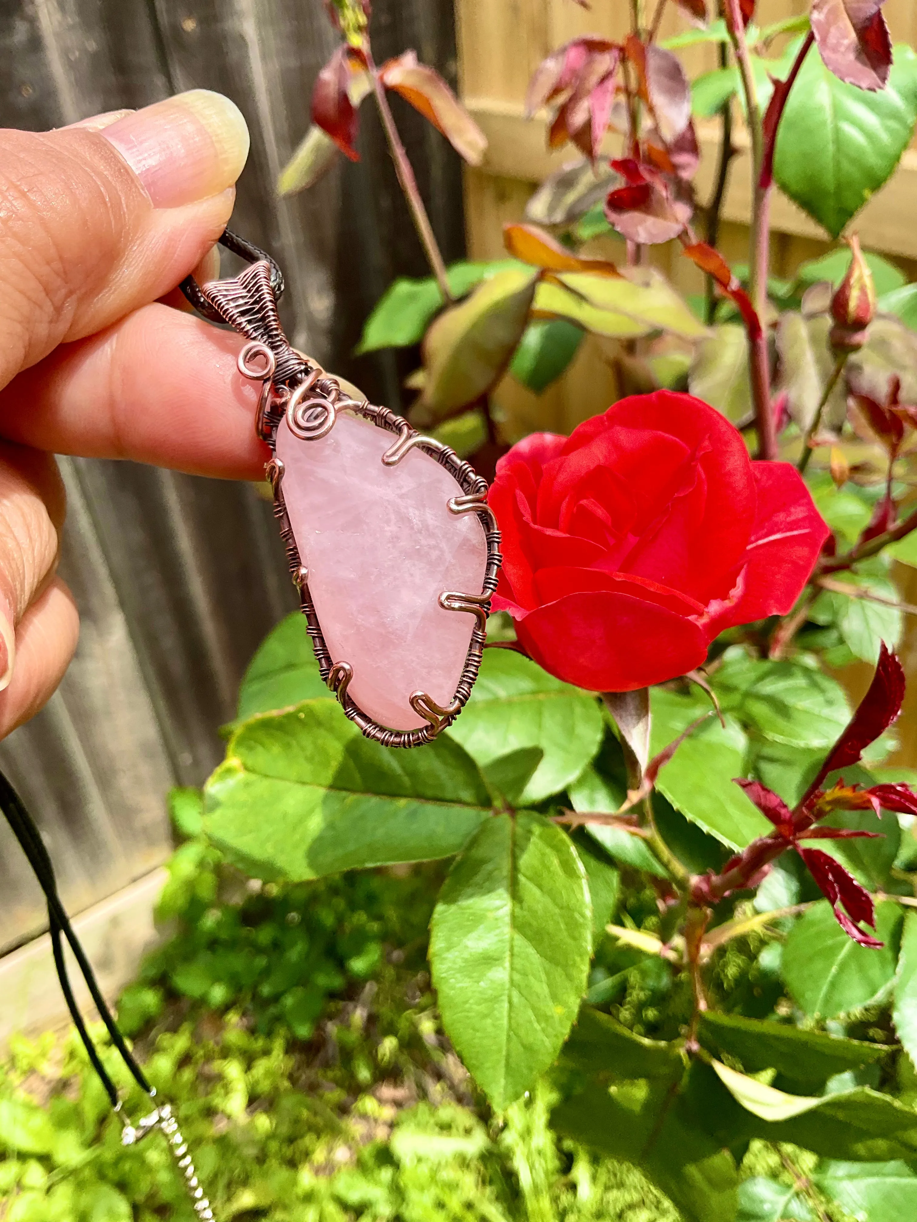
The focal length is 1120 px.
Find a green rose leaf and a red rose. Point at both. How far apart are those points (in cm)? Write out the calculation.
Green rose leaf: pixel (511, 949), depth: about 25.3 cm
Red rose: pixel (646, 540), depth: about 21.6 cm
Gap in the image plane: about 9.3 cm
Depth gap = 25.3 - 21.6 = 3.7 cm
Straight-line distance = sqrt(gap in the image plane^2 + depth gap^2) = sqrt(9.3^2 + 3.7^2) = 10.0 cm
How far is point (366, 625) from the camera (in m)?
0.23
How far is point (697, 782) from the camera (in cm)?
29.2
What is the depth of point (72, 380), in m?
0.29
